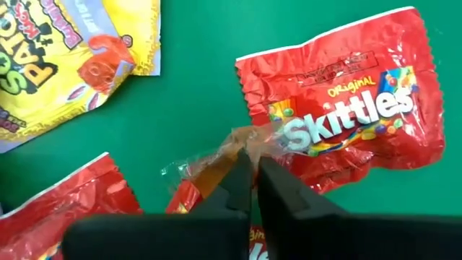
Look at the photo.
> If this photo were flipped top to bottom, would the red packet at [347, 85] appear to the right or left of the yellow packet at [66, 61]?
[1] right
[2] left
[1]
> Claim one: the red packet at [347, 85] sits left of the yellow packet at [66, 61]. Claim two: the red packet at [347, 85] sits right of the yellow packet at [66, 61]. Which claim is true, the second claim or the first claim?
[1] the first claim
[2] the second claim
[2]
